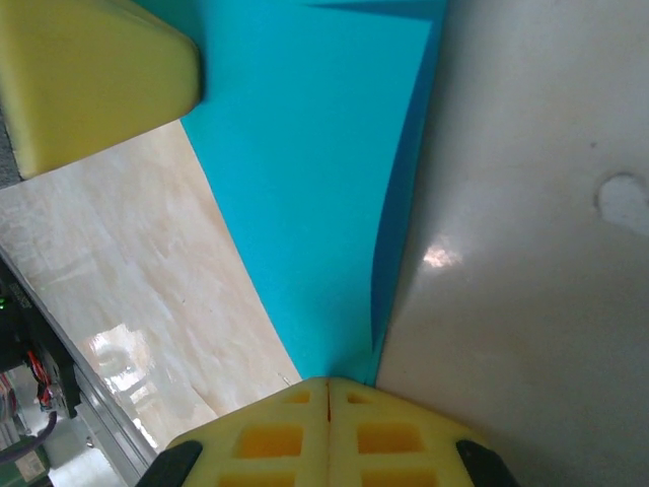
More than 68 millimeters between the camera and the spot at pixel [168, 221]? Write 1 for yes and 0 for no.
1

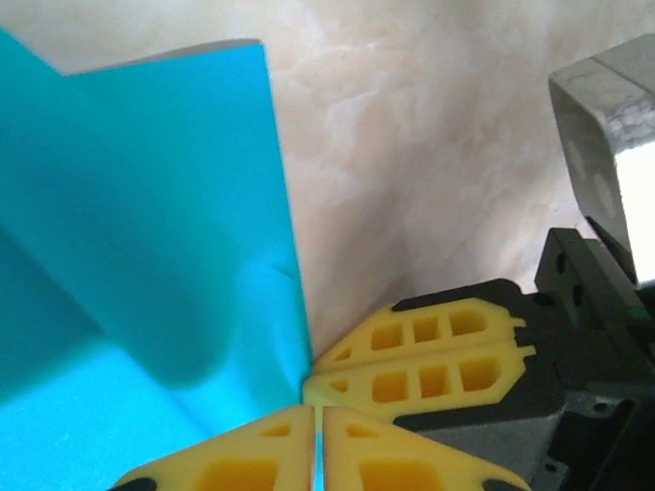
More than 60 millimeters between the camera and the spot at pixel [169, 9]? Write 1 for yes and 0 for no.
1

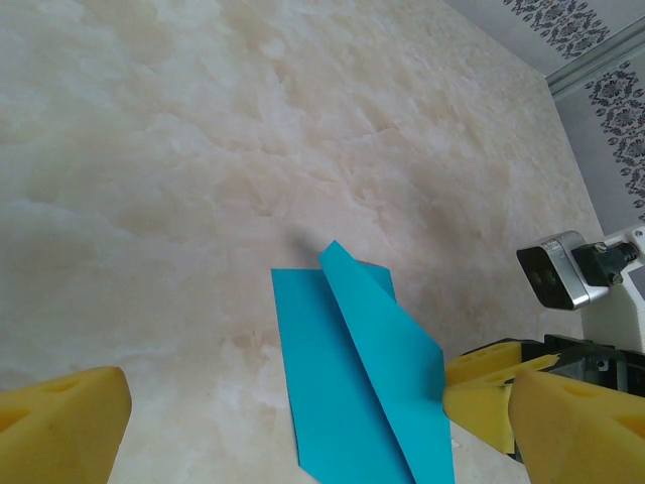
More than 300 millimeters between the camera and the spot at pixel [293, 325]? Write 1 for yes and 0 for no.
0

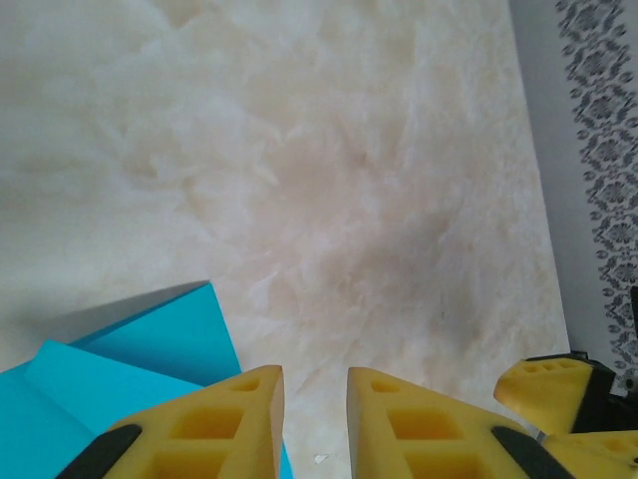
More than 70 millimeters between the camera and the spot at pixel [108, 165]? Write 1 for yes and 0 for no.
1

